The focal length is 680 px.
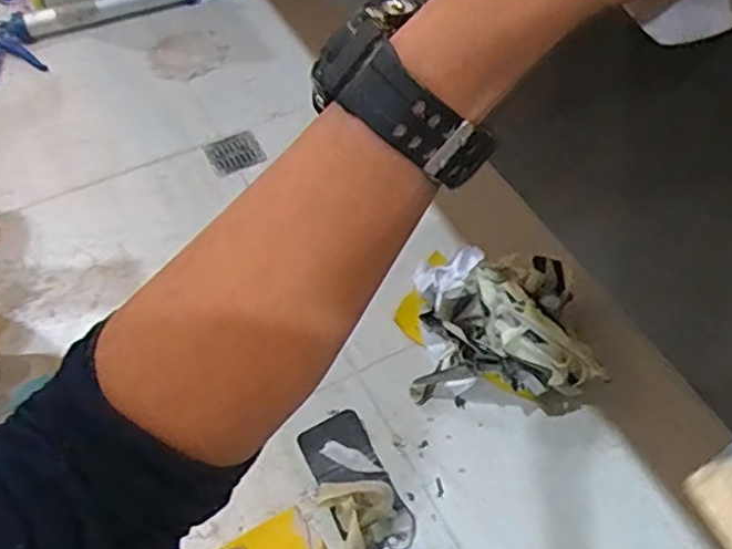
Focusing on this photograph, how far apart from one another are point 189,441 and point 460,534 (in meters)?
0.722

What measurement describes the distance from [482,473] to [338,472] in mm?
202

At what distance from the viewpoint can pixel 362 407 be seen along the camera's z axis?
1.025 m

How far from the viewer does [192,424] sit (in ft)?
0.877

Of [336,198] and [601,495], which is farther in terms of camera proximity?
[601,495]

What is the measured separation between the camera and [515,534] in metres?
0.906

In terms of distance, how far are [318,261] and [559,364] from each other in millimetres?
769

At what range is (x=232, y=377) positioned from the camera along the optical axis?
0.866 feet

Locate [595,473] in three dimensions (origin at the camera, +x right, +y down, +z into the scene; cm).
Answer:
(31.7, 27.6, 94.0)

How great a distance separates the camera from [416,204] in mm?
258

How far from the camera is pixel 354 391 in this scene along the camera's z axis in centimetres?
104.6

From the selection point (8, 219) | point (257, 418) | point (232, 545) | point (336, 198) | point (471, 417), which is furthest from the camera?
point (8, 219)

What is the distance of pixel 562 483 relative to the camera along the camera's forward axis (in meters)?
0.938

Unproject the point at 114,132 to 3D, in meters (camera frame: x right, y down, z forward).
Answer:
(-0.519, -0.293, 1.405)

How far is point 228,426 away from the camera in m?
0.271

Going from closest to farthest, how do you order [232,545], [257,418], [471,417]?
[257,418], [232,545], [471,417]

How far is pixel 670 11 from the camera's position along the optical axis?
24.1 cm

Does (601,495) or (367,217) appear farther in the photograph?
(601,495)

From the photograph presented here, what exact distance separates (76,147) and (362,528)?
0.958 metres

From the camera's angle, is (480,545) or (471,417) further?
(471,417)

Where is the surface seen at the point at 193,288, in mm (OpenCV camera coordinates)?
(-66, 5, 260)

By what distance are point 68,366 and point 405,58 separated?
0.607 ft

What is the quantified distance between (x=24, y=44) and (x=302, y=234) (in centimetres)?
167.1
